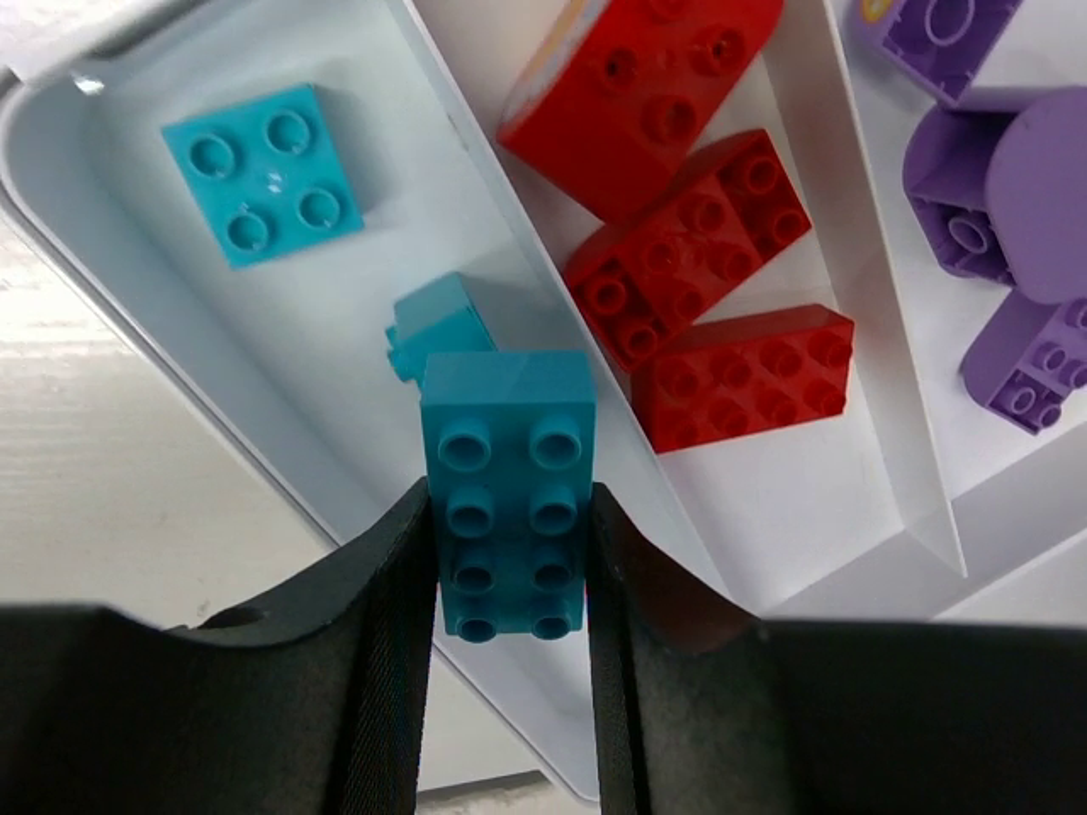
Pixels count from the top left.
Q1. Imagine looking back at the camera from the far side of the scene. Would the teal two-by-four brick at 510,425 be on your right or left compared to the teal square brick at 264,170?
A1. left

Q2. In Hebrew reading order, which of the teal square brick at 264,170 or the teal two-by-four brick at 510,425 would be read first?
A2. the teal two-by-four brick

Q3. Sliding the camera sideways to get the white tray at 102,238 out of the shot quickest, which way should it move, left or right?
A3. right

